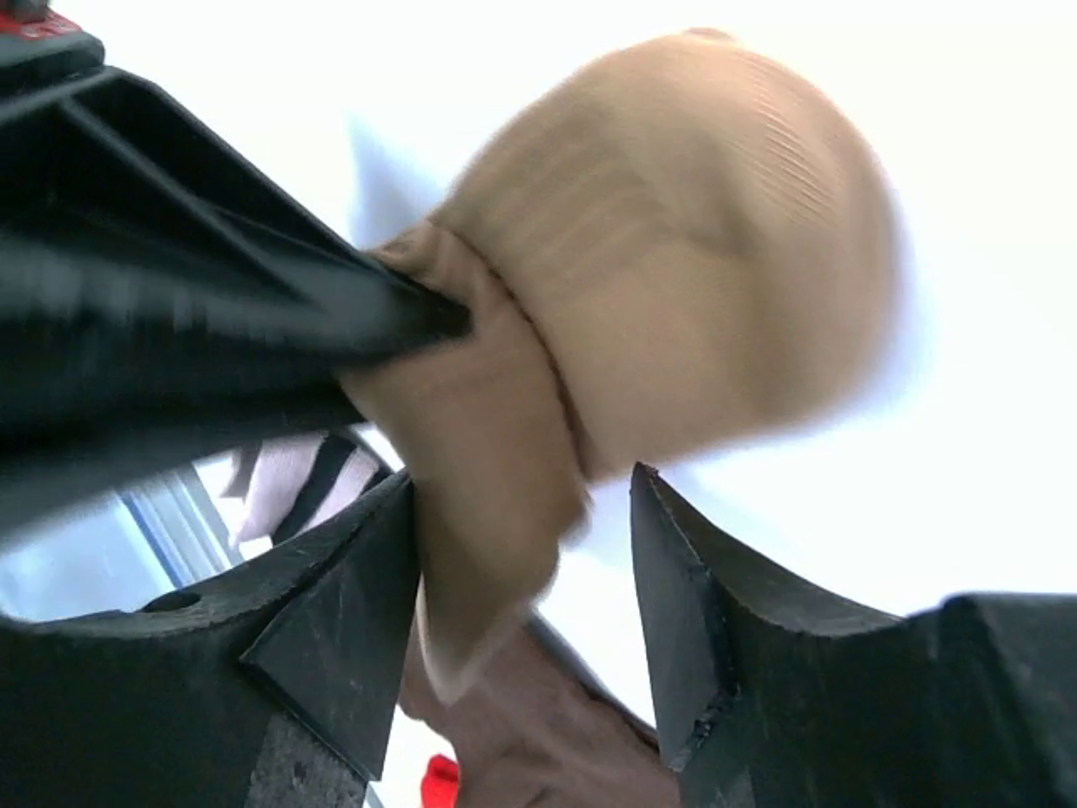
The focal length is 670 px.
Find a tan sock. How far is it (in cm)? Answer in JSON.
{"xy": [667, 243], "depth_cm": 12.3}
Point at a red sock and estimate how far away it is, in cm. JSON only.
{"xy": [443, 773], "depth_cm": 27.1}
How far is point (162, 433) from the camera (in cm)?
10.2
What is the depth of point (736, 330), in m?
0.123
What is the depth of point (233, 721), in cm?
6.1
